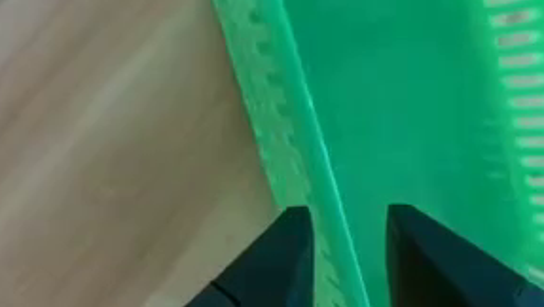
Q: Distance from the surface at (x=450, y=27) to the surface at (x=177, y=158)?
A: roughly 10.0 cm
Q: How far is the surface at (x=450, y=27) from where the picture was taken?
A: roughly 20.0 cm
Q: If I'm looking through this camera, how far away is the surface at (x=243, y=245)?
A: roughly 17.5 cm
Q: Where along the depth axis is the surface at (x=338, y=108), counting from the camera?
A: roughly 18.4 cm
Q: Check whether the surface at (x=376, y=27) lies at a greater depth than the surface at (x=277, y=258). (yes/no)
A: yes
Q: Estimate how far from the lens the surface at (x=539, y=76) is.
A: roughly 19.2 cm
